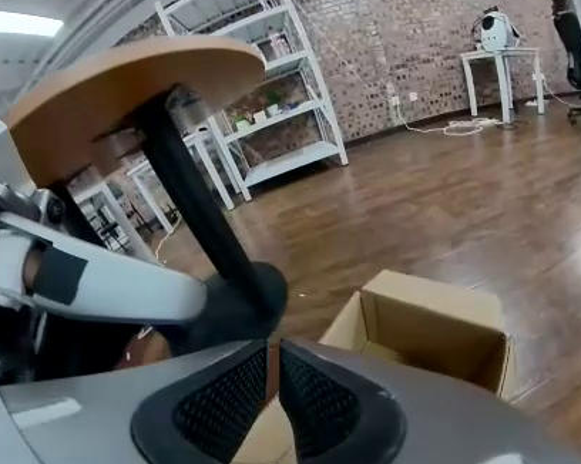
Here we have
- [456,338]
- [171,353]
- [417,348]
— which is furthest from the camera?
[171,353]

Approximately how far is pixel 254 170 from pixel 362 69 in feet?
5.370

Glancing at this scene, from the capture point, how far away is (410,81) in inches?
79.29

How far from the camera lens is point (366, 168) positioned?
5.405 ft

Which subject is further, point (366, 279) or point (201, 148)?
point (201, 148)

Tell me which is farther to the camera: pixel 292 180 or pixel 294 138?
pixel 294 138

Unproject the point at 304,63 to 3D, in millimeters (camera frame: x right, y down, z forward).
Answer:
(172, -1751, 1914)

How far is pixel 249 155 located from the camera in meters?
2.429

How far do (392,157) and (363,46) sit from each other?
4.445 ft

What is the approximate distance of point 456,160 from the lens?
1.266 metres

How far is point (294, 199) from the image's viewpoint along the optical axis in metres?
1.611

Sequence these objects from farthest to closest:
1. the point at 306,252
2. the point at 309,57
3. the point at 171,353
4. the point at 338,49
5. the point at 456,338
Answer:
the point at 338,49 > the point at 309,57 > the point at 306,252 > the point at 171,353 > the point at 456,338

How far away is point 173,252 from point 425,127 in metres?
2.934

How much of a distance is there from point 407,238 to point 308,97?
196.3 centimetres

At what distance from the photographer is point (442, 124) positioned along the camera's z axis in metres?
2.068

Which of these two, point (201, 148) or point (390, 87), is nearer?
point (201, 148)

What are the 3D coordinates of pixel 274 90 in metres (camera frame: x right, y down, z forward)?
(-0.151, -1.516, 2.058)

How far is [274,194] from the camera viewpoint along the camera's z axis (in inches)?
73.92

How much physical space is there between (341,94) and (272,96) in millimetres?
852

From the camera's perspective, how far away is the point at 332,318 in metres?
0.653

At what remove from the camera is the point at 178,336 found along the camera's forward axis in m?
0.750

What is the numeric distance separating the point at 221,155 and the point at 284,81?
104.2 cm

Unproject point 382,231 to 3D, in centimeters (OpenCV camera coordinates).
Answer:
(41.2, -0.4, 93.5)
